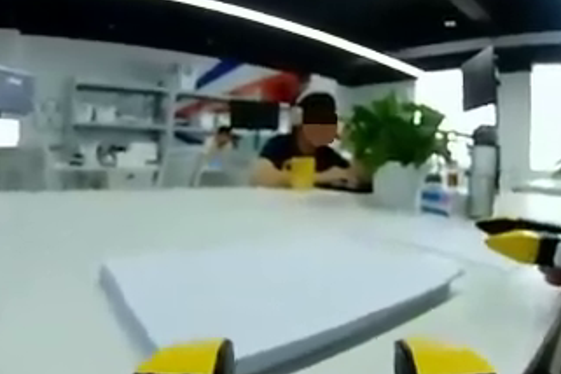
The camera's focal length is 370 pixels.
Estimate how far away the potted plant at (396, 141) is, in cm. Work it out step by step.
Real size: about 25.2 cm
Edge pixels: (372, 184), (417, 105)
Apparent size = sqrt((417 - 372)^2 + (184 - 105)^2) = 91 px
Depth = focal length * real size / apparent size = 370 * 25.2 / 91 = 102.5 cm
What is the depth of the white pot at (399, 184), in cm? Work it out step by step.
Real size: about 13.7 cm
Edge pixels: (372, 183), (420, 190)
Apparent size = sqrt((420 - 372)^2 + (190 - 183)^2) = 49 px
Depth = focal length * real size / apparent size = 370 * 13.7 / 49 = 103.4 cm
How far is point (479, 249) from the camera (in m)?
0.539
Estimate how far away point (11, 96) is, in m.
2.190
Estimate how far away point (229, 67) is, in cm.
568.6
